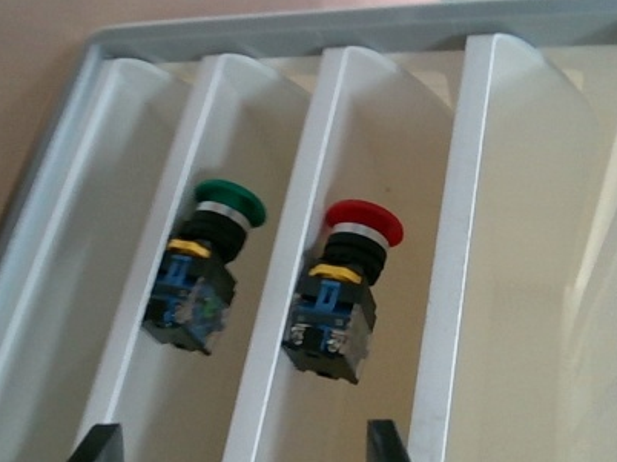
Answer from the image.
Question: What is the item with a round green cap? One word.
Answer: Button

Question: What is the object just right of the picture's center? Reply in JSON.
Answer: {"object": "red push button"}

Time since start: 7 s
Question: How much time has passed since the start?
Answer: 7 seconds

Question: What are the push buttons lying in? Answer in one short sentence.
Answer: The push buttons are lying in a light-coloured tray with dividers.

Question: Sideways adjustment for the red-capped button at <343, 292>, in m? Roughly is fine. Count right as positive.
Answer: +0.03

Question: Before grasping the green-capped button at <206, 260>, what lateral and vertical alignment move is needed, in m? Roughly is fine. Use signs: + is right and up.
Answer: [-0.02, +0.04]

